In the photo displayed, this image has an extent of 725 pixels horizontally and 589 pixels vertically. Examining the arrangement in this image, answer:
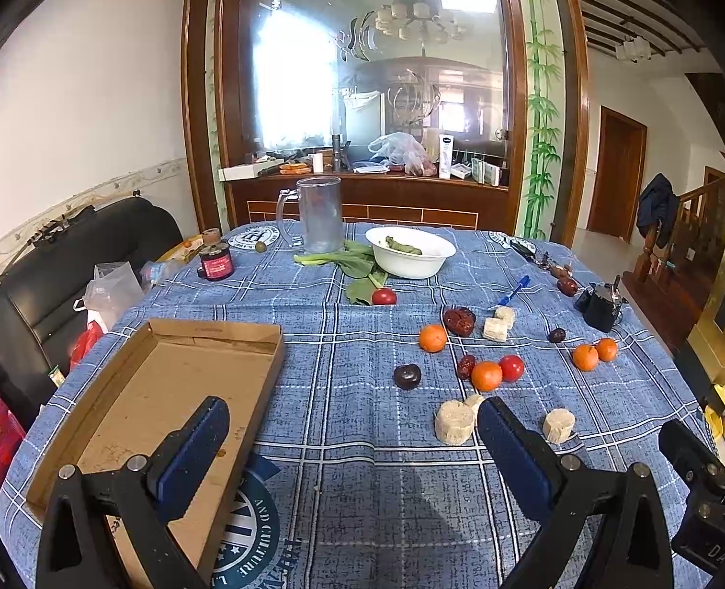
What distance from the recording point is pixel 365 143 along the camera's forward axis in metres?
1.13

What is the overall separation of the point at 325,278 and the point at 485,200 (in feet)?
2.49

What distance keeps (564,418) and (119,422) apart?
1.479ft

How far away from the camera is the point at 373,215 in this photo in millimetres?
1059

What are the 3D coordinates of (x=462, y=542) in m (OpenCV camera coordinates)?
(0.074, 0.175, 0.145)

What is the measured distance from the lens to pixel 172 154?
1.32 m

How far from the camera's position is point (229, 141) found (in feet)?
3.77

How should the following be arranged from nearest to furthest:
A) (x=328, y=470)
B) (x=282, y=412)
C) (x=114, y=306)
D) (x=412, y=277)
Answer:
1. (x=328, y=470)
2. (x=282, y=412)
3. (x=412, y=277)
4. (x=114, y=306)

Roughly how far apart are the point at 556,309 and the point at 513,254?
0.21m

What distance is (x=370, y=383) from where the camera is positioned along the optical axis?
0.28 meters

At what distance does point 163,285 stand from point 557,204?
1329 millimetres

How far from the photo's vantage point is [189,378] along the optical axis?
281mm

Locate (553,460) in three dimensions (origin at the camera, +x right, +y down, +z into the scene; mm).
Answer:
(54, 45, 60)

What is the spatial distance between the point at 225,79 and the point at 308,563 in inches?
62.16

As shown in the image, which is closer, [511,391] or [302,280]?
[511,391]

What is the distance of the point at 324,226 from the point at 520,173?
0.78 meters

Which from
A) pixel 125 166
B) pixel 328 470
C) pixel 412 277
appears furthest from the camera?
pixel 125 166

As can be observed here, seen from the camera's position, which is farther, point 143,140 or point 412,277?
point 143,140

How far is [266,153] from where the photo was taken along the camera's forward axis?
128.1 centimetres

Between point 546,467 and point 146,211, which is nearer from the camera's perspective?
point 546,467

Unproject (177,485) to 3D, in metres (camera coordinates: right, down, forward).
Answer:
(-0.051, 0.053, 0.057)

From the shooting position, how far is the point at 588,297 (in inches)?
14.90

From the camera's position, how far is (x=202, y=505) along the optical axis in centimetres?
16.0
